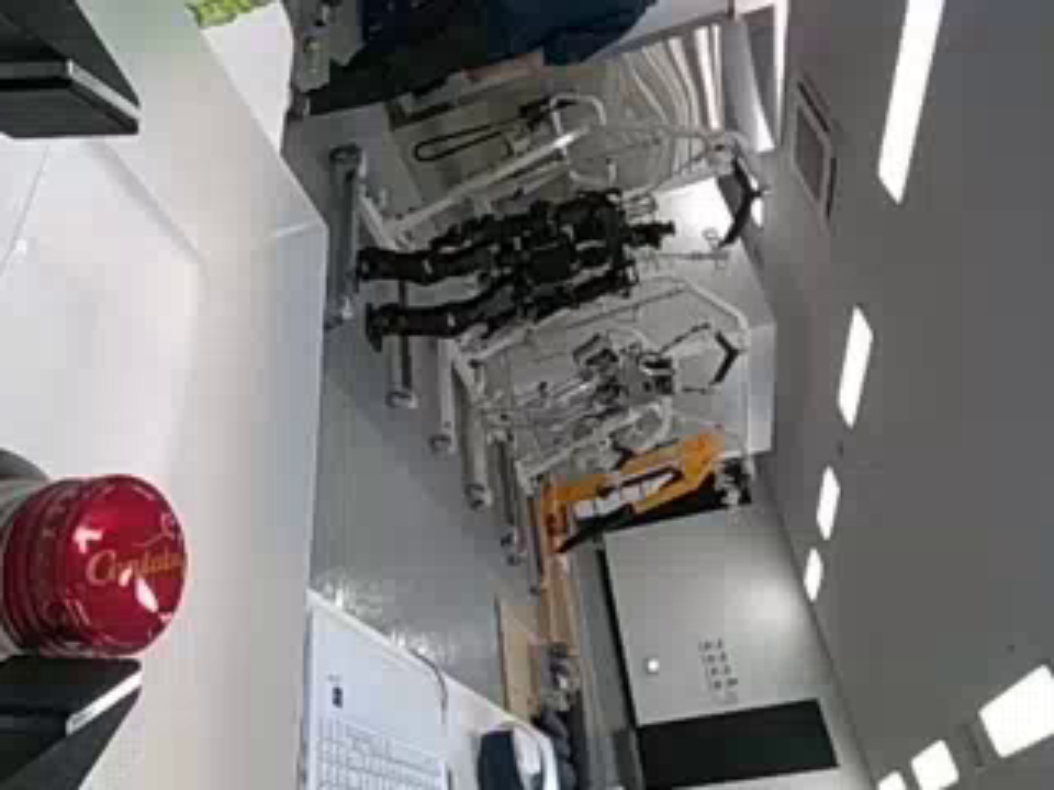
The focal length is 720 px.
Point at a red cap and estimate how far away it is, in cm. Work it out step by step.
Location: (93, 561)
Edges: (92, 482), (92, 656)
Size in the image = 656 - 482 = 174 px
True size ~ 3.5 cm
Depth = focal length * true size / size in the image = 720 * 3.5 / 174 = 14.5 cm
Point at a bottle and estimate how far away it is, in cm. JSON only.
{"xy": [34, 561], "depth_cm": 13.6}
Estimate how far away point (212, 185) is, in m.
0.43
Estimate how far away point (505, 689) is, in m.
3.99
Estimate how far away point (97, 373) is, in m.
0.35
